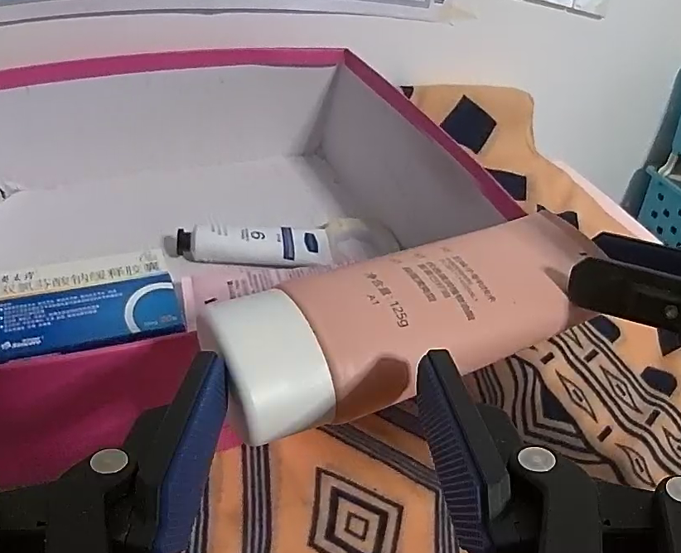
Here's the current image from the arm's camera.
depth of the open magenta box at (58, 395)

15.5cm

the black cap at (185, 242) further from lens than the white cap at (268, 365)
Yes or no?

Yes

Can you tell me which is farther away, the surface at (109, 414) or the surface at (461, 166)?

The surface at (461, 166)

